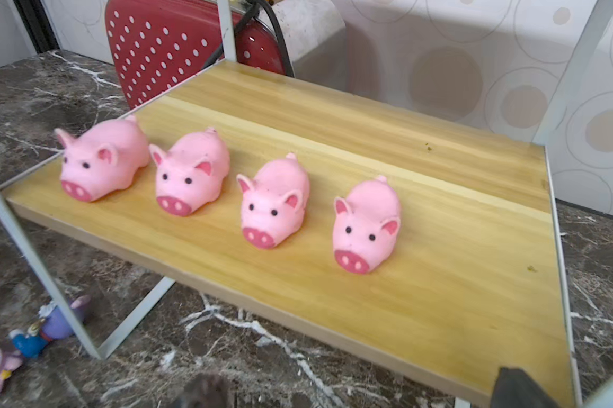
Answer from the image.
**For someone opposite the camera, to bring the red polka-dot toaster closer to the pink pig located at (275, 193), should I say move it to your right or left?
[A] left
[B] right**
[A]

**As a shutter curtain closes across the frame starting from the left, which is hidden last, the pink pig or the red polka-dot toaster?
[A] the pink pig
[B] the red polka-dot toaster**
[A]

**Dragging both straight at the camera, does the pink pig reach it after the red polka-dot toaster?
[A] no
[B] yes**
[A]

**If the only one of the pink pig and the red polka-dot toaster left unmoved is the one nearest the lens, is the pink pig left unmoved?
[A] no
[B] yes**
[B]

**After applying np.flipud to the image, which would appear higher, the pink pig or the red polka-dot toaster?
[A] the red polka-dot toaster
[B] the pink pig**
[B]

